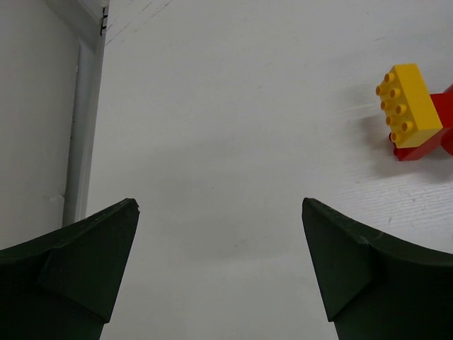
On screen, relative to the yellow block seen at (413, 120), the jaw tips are lower.
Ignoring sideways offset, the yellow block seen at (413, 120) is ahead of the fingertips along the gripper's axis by 0.084 m.
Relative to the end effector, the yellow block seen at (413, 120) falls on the right.
